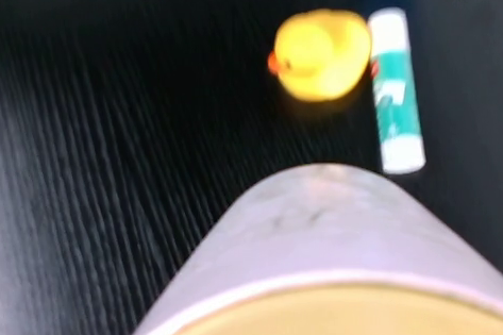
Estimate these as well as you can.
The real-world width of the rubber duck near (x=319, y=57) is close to 51 mm.
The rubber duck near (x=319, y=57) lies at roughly 323 mm from the camera.
